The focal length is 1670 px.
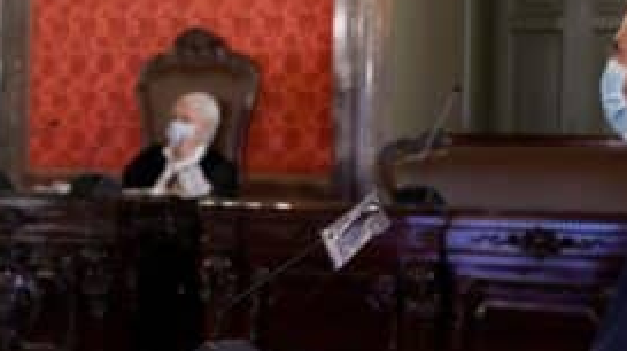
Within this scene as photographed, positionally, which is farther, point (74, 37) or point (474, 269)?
point (74, 37)

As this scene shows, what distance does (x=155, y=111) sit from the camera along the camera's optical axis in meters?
7.73

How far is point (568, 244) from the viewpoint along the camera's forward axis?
5209mm

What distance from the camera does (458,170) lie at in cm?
651

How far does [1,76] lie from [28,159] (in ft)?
1.42

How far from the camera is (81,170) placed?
8090 mm

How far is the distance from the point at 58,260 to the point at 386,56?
2.09 m

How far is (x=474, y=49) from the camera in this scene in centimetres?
831

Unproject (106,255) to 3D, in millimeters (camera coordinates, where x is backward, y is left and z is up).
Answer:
(-5861, 728, -283)

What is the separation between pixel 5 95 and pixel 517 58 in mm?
2544

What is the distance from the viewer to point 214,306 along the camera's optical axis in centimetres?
576

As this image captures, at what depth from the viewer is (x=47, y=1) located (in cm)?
820

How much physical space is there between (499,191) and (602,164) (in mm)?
396

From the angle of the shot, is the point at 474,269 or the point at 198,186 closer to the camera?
the point at 474,269

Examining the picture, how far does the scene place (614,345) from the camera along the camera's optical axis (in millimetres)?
2003

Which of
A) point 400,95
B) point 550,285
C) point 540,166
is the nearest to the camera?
point 550,285

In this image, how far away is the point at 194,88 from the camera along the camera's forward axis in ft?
25.1

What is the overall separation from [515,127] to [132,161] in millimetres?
2051

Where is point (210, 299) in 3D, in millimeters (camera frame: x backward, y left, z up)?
(-5793, 359, -430)

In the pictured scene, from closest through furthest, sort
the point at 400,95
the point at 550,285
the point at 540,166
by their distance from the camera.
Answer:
the point at 550,285 → the point at 540,166 → the point at 400,95

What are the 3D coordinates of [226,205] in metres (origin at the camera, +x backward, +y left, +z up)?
(-5.77, 0.30, -0.10)

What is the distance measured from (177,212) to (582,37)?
2912mm

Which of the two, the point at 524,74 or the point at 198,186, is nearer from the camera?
the point at 198,186
